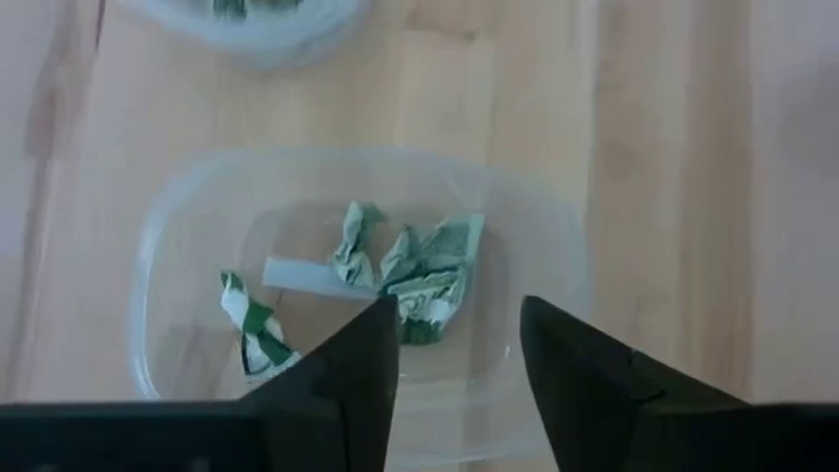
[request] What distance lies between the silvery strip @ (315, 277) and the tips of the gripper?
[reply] 101 millimetres in a straight line.
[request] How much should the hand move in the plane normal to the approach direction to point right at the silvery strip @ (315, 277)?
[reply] It's 59 millimetres left and 25 millimetres down.
